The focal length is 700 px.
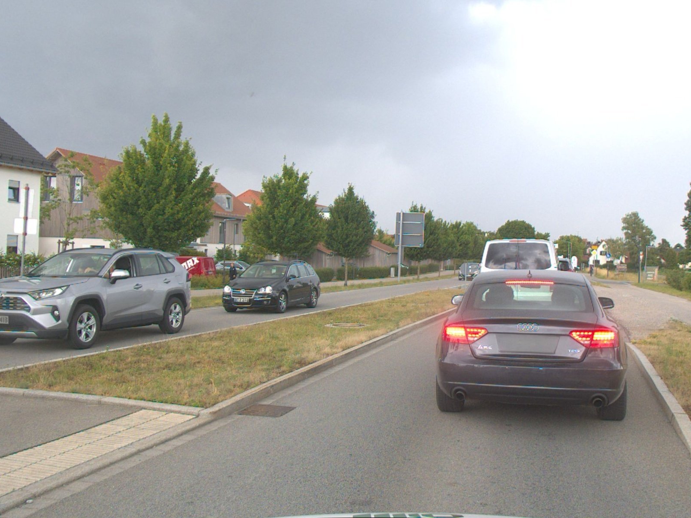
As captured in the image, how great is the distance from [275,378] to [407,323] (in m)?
7.06

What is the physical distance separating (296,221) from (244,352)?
2765 cm

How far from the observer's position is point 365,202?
166 feet

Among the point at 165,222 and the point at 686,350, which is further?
the point at 165,222

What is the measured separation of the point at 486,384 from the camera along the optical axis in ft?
20.0

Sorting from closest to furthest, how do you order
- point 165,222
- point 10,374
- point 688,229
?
1. point 10,374
2. point 165,222
3. point 688,229

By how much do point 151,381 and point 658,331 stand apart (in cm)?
1150

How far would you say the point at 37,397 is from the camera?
7.43m

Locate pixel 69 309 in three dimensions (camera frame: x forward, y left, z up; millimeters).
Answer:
(11339, 4407, -770)

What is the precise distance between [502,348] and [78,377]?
5436 mm

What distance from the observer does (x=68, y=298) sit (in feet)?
37.2

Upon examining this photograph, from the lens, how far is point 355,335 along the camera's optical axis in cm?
1299

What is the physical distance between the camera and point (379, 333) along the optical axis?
13.2m

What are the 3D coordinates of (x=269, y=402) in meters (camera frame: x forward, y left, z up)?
(7.73, 0.84, -1.51)

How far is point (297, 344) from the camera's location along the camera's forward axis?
11.7m

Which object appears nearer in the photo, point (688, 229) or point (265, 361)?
point (265, 361)

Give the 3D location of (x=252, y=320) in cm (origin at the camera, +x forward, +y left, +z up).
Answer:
(1741, 231, -146)

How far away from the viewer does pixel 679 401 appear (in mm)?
6960

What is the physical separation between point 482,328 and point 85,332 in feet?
25.8

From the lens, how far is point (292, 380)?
850 centimetres

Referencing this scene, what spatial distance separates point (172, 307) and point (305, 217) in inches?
965

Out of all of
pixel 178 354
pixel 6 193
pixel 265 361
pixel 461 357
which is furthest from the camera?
pixel 6 193

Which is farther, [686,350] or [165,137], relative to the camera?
[165,137]
